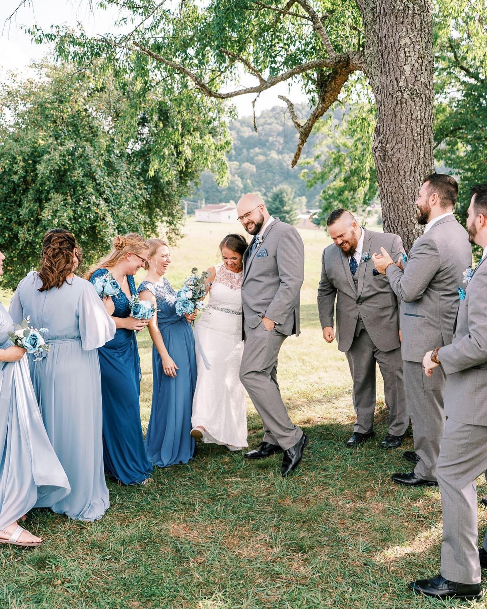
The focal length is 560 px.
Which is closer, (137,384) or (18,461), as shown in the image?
(18,461)

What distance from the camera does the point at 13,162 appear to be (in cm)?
1524

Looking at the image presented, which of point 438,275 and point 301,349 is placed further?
point 301,349

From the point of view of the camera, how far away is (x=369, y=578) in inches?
135

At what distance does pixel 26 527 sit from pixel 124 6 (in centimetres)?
696

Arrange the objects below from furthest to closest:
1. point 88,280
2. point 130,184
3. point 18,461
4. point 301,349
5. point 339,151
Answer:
1. point 339,151
2. point 130,184
3. point 301,349
4. point 88,280
5. point 18,461

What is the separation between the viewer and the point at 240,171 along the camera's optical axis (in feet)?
251

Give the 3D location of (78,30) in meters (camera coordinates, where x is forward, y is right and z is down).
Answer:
(13.53, -3.97, -6.58)

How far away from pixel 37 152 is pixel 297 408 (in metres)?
11.7

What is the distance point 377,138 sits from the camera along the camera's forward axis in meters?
5.84

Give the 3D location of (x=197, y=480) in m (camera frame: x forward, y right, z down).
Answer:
(4.93, -0.40, 1.54)

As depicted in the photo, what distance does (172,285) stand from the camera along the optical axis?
29234 mm

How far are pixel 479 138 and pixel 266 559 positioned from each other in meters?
16.1

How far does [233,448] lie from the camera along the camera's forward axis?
5.58 meters

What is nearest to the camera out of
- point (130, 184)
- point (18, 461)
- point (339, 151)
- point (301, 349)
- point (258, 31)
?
point (18, 461)

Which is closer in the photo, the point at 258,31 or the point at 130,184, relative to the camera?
the point at 258,31

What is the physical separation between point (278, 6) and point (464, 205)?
11.0 meters

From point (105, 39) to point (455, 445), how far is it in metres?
7.26

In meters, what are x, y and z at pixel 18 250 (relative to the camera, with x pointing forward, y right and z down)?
(16.17, -6.47, -1.55)

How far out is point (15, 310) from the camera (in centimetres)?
425

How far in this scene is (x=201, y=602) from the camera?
3238 mm

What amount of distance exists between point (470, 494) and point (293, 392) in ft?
15.9

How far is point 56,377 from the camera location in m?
4.24
